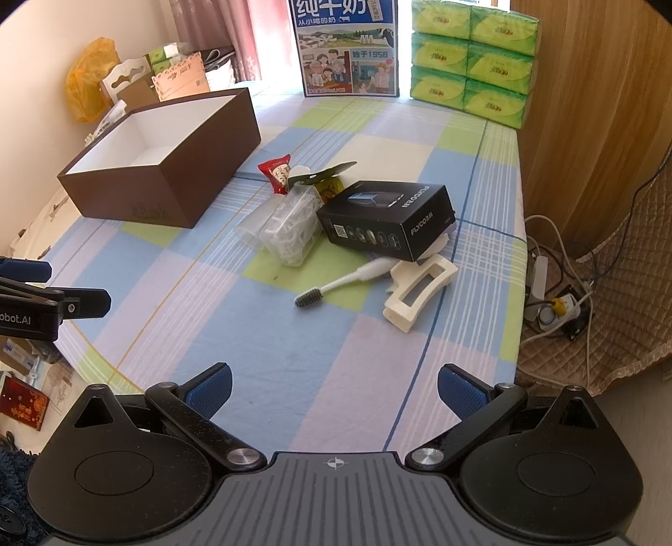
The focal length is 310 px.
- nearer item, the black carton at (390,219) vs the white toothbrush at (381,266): The black carton.
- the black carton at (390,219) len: 14.3 cm.
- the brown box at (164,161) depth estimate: 32.3 cm.
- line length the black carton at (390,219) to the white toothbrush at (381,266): 5.7 cm.
